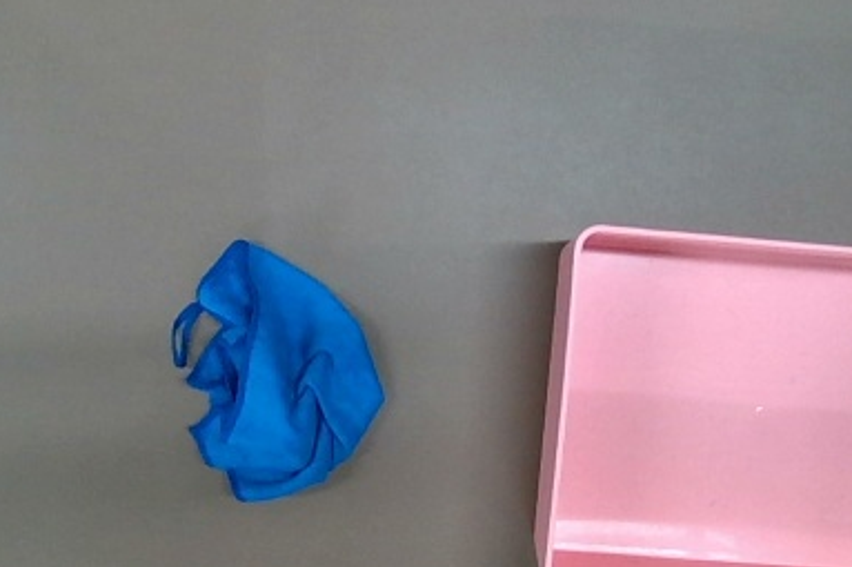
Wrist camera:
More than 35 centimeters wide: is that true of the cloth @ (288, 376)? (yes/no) No
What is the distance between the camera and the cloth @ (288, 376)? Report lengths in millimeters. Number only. 577
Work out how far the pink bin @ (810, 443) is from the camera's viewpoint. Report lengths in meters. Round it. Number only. 0.61
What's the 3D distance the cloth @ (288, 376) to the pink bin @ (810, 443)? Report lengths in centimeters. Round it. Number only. 37
